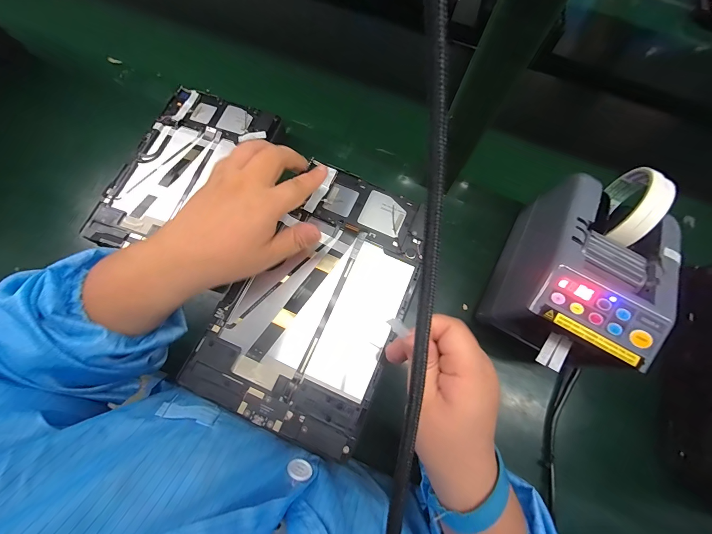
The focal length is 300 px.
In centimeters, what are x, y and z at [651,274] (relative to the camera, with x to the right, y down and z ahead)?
(26.3, 0.7, 27.1)

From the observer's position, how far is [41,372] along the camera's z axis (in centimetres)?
20.2

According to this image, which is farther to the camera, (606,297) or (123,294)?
(606,297)

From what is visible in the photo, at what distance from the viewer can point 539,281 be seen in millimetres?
268

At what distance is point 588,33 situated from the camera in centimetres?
93.3

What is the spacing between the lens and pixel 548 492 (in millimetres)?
319

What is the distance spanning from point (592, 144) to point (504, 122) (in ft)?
1.07

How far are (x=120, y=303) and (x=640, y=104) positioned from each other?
57.10 inches

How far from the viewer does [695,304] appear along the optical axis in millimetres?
376

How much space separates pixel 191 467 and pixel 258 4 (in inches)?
41.40

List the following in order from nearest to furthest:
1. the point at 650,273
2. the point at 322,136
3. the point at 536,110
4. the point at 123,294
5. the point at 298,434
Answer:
the point at 123,294, the point at 298,434, the point at 650,273, the point at 322,136, the point at 536,110

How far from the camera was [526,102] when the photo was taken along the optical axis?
3.939 feet

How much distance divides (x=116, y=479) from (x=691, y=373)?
547mm

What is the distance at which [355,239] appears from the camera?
287 millimetres

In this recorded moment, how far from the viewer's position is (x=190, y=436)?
0.20m

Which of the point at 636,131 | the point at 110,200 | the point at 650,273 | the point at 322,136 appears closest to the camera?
the point at 650,273

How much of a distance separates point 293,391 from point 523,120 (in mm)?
1424

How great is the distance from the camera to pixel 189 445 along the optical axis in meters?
0.20

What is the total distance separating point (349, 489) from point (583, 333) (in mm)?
228

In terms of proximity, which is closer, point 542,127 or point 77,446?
point 77,446

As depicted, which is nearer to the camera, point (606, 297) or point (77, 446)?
point (77, 446)

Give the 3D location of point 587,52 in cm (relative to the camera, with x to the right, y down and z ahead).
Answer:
(73.2, -67.7, 96.0)

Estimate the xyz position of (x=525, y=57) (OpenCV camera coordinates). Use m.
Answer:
(0.140, -0.172, 0.250)
